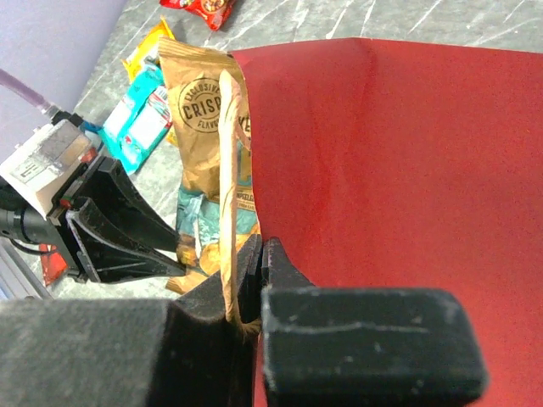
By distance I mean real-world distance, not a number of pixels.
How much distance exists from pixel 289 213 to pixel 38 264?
70.6 centimetres

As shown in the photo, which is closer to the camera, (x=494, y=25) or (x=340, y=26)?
(x=494, y=25)

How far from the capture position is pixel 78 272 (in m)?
0.305

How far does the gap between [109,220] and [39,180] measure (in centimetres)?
7.9

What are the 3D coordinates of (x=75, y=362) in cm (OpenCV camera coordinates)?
(-2.1, 1.7, 3.4)

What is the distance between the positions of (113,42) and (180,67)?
0.574 m

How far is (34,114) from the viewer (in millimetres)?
692

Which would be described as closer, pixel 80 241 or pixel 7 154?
pixel 80 241

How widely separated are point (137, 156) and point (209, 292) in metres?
0.548

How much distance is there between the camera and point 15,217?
0.284 m

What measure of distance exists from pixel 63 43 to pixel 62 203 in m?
0.595

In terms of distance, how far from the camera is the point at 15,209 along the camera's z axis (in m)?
0.285

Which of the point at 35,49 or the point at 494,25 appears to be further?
the point at 35,49

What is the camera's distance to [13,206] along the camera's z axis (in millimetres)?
285

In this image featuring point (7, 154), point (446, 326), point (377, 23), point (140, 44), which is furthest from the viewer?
point (7, 154)

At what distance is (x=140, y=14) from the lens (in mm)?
676

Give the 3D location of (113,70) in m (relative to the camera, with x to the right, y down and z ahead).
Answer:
(-0.339, -0.268, 0.681)

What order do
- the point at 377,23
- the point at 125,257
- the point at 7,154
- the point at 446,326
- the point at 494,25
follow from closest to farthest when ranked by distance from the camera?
the point at 446,326
the point at 125,257
the point at 494,25
the point at 377,23
the point at 7,154

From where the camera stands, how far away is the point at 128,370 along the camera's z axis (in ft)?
0.108

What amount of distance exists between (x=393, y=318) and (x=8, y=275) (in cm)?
90.7

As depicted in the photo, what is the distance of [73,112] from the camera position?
713 mm

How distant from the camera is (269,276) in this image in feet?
0.333

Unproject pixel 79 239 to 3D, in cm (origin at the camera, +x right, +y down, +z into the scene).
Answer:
(-16.5, 3.2, 27.5)
